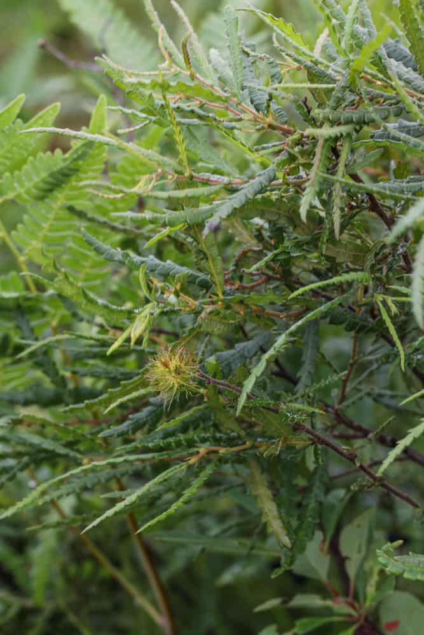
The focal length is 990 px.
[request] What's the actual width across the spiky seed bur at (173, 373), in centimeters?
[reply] 1.9 cm
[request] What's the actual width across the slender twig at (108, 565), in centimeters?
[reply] 0.4 cm
